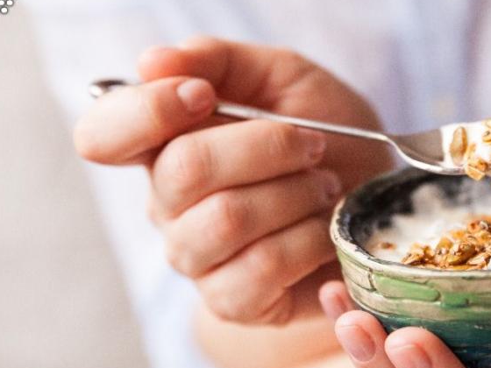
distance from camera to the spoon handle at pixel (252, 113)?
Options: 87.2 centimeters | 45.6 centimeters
45.6 centimeters
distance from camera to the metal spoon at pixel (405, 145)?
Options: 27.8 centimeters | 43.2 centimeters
43.2 centimeters
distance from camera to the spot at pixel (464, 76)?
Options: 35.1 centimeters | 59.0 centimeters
59.0 centimeters
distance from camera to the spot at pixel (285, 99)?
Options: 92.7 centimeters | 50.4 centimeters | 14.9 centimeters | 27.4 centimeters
50.4 centimeters
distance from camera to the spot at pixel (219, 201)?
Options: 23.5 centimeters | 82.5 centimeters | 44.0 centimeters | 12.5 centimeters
44.0 centimeters
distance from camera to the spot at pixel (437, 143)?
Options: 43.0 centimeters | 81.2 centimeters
43.0 centimeters
